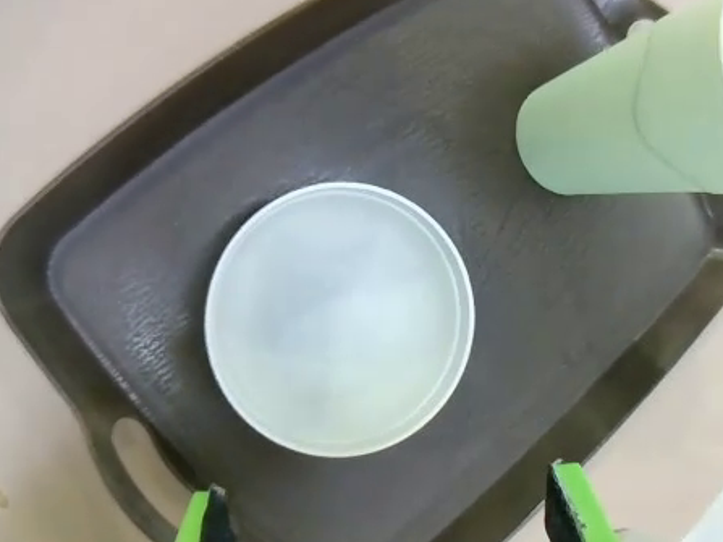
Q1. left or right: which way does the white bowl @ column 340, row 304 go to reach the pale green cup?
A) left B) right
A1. B) right

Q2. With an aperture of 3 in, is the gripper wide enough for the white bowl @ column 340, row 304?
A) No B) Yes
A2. A) No

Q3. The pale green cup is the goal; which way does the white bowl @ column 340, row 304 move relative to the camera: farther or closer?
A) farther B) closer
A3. B) closer

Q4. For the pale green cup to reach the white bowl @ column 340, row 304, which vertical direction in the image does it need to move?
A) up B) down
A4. B) down

